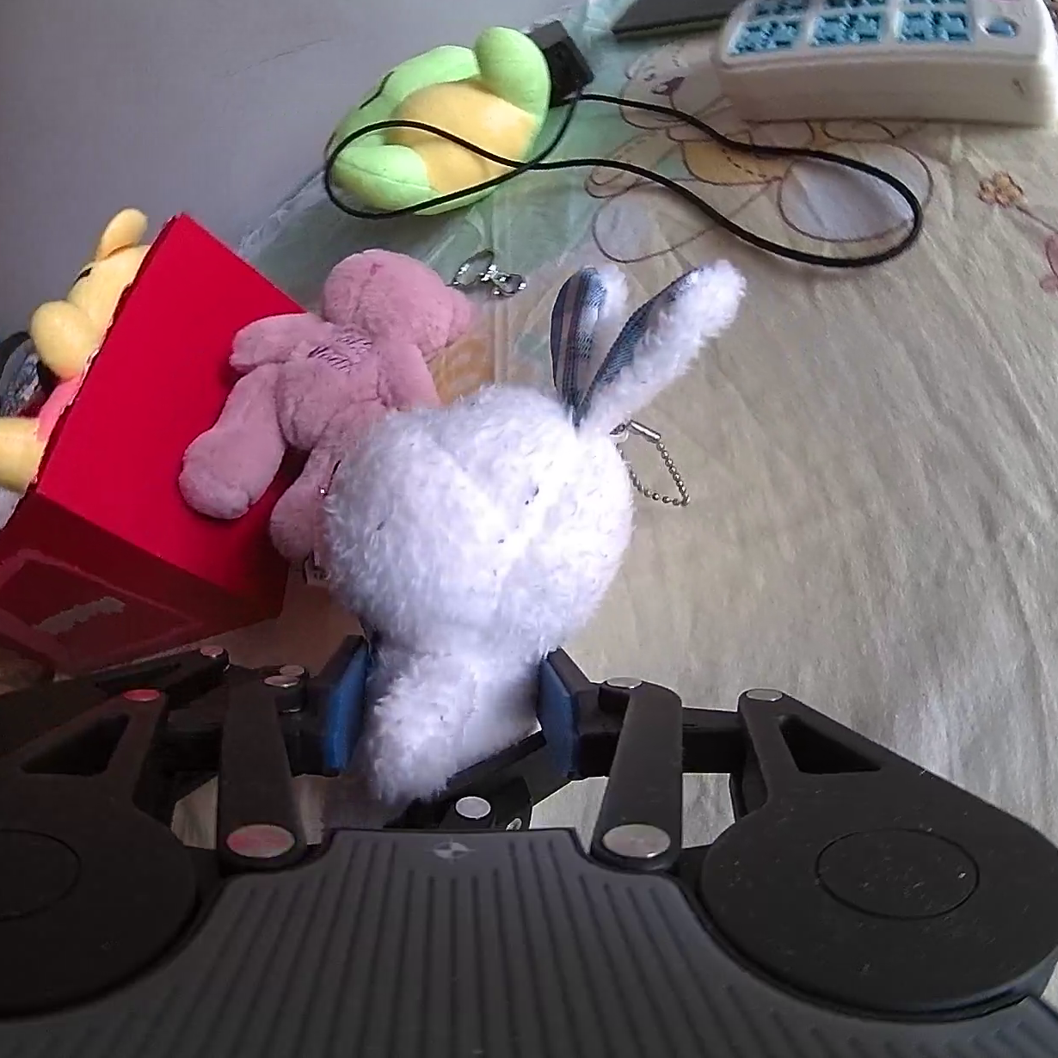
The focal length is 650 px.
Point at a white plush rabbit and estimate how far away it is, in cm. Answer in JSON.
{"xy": [482, 534], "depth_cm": 11.3}
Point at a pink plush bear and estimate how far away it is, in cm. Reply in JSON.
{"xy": [323, 379], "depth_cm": 26.6}
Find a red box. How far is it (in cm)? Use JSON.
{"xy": [143, 491], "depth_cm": 25.1}
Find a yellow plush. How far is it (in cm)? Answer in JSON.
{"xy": [83, 319], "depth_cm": 25.8}
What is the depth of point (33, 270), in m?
0.803
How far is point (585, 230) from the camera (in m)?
0.278
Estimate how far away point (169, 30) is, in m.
0.478
